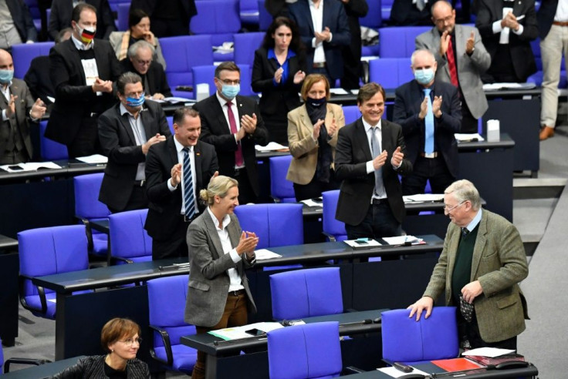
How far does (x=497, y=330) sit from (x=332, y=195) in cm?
365

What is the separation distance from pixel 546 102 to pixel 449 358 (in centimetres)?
881

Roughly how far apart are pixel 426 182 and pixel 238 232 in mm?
4367

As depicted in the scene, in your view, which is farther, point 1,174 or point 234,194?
point 1,174

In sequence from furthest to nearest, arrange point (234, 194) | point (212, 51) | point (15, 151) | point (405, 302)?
point (212, 51) → point (15, 151) → point (405, 302) → point (234, 194)

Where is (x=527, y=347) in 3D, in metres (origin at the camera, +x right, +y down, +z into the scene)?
(1.60, 1.04, 15.09)

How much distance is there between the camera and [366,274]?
14820mm

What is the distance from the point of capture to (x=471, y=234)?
12.5 meters

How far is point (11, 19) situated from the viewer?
2219cm

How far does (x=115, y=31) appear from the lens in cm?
2209

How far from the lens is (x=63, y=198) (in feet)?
57.7

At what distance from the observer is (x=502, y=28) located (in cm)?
2034

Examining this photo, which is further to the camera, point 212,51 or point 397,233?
point 212,51

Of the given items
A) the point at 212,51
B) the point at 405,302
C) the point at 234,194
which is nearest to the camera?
the point at 234,194

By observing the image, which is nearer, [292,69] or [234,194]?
[234,194]

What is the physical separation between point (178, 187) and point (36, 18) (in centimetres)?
1085

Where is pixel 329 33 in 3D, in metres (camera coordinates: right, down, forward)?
(0.39, -1.35, 19.86)

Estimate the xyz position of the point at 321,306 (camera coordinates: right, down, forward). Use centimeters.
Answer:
(22, 70, 1365)

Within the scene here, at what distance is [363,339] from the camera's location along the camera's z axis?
13.3m

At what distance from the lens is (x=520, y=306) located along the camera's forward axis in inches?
492

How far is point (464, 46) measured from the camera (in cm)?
1859

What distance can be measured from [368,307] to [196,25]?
31.7 feet

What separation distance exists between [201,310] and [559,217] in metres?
6.51
